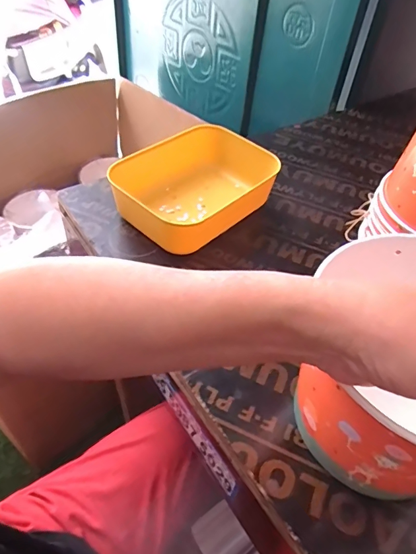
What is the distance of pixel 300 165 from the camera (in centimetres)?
61.8

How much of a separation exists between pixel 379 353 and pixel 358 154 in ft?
1.812

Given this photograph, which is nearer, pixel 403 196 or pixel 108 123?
pixel 403 196

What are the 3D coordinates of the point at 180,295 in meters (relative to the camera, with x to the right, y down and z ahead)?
(-0.015, 0.010, 0.224)

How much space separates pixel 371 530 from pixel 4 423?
0.784 m

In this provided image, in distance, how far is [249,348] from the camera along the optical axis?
8.89 inches

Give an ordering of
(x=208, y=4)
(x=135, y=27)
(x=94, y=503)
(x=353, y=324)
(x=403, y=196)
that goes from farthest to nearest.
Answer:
(x=135, y=27), (x=208, y=4), (x=94, y=503), (x=403, y=196), (x=353, y=324)

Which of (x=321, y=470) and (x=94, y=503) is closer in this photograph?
(x=321, y=470)

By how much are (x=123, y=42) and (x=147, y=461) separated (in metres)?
1.087

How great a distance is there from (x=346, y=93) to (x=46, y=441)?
93.3 centimetres

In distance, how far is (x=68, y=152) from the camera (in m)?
1.133

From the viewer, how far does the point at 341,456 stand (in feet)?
0.925

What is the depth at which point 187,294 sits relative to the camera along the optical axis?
0.223 metres

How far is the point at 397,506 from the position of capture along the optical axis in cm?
31.0

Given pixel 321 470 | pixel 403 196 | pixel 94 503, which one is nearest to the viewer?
pixel 321 470

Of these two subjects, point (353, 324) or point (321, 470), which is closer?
point (353, 324)

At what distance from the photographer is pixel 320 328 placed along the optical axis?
196 mm

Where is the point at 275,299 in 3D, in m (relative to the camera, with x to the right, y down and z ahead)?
(0.033, 0.011, 0.205)

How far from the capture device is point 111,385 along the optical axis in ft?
3.051

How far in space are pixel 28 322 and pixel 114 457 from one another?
1.109 ft

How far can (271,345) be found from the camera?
219 mm

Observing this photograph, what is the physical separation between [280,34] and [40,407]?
0.888m

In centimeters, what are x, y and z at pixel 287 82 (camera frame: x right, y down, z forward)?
(15.7, -38.4, 81.1)
